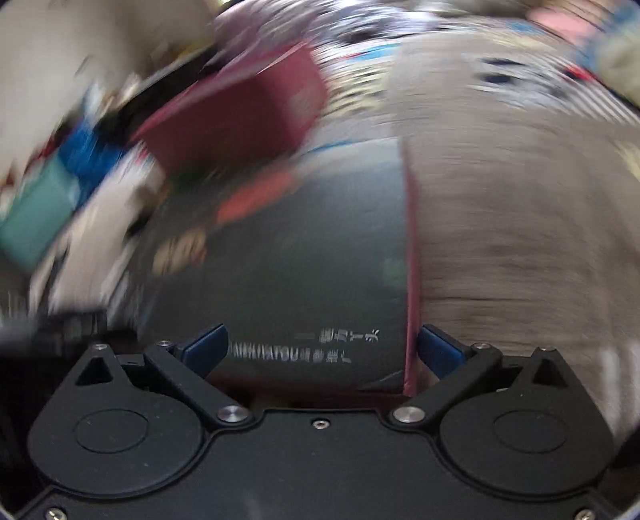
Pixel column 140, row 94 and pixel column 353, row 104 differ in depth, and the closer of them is pixel column 353, row 104.
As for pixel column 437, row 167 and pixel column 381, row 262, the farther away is pixel column 437, row 167.
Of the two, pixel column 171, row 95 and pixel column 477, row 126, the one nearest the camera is pixel column 477, row 126.
